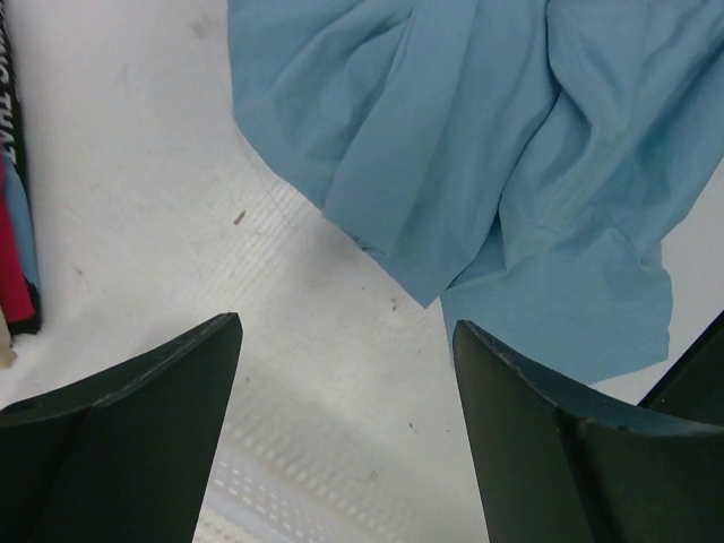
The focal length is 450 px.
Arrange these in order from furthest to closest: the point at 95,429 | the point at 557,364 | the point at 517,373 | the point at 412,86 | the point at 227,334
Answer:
the point at 557,364
the point at 412,86
the point at 227,334
the point at 517,373
the point at 95,429

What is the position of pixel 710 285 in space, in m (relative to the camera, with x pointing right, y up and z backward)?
(0.279, -0.007, -0.349)

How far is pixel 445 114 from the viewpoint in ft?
0.942

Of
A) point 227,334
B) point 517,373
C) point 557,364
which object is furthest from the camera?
point 557,364

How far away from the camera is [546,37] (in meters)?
0.281

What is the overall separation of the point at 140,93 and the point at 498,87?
24.0 centimetres

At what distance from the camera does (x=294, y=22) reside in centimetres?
29.8

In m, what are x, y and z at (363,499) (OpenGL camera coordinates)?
(0.003, -0.185, -0.367)

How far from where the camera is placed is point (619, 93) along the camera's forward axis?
0.264 m

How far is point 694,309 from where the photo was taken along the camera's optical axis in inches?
13.86

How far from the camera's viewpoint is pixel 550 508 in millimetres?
72

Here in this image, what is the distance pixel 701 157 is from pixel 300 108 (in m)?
0.257

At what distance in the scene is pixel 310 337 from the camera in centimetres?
33.9

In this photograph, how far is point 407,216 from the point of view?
1.000ft

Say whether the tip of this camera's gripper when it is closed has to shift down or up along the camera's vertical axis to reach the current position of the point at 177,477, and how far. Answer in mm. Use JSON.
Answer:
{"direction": "down", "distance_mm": 29}

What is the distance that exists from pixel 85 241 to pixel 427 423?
0.957ft

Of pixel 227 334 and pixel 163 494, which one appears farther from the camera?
pixel 227 334

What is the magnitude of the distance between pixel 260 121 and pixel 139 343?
18.6cm

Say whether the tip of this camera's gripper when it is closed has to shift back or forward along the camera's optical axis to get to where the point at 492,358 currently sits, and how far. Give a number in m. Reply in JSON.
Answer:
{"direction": "back", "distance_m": 0.045}

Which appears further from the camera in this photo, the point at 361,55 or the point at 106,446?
the point at 361,55

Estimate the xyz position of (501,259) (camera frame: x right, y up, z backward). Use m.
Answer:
(0.104, 0.013, -0.327)

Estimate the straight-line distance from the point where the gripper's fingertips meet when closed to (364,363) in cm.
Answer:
20.2

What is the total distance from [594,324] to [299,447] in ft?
0.833

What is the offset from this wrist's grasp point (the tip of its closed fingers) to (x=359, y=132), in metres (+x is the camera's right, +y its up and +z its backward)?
(0.005, 0.112, -0.144)

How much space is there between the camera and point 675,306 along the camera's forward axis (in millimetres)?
351

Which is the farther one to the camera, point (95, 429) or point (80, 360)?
point (80, 360)

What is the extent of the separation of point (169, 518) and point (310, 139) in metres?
0.253
